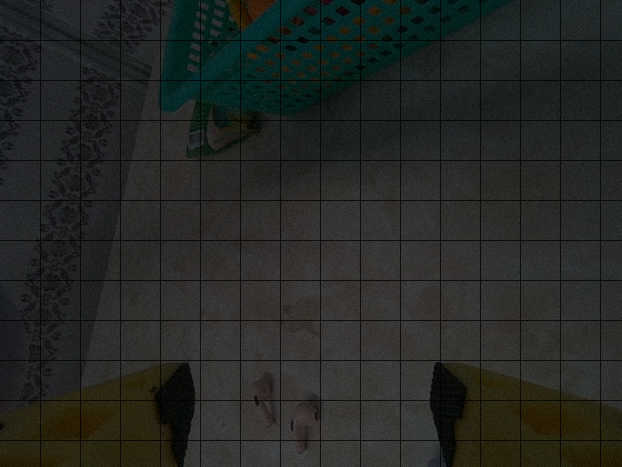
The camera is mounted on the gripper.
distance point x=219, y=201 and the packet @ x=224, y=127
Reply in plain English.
Best guess: 3.1 inches.

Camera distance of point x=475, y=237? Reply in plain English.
Maybe 7.9 inches.

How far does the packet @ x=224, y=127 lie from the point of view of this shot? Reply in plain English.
Close to 15.4 inches.

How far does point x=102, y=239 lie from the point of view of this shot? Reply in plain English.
Depth: 27.9 inches.

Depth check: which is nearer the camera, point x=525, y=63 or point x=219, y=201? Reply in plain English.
The closer one is point x=525, y=63.

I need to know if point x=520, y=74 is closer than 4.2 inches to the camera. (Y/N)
N

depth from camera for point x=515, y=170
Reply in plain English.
Around 7.6 inches.

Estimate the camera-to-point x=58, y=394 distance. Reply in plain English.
Close to 25.7 inches.

